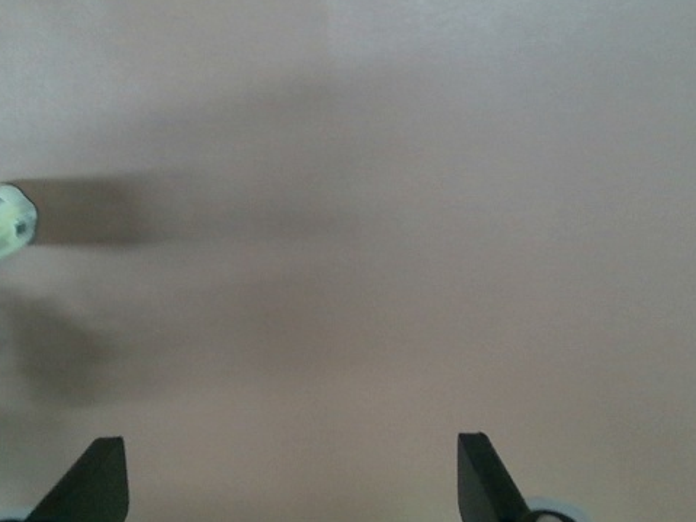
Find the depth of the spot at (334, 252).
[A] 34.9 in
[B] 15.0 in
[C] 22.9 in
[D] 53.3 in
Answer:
C
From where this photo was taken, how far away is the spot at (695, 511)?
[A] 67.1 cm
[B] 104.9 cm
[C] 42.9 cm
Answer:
A
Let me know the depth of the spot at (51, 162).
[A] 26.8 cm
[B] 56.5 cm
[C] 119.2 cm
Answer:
B
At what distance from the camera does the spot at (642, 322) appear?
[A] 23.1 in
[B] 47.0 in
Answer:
A
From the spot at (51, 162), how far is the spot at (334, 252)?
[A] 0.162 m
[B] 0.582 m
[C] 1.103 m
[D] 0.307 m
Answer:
D
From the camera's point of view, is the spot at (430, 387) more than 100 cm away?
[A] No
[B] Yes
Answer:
A
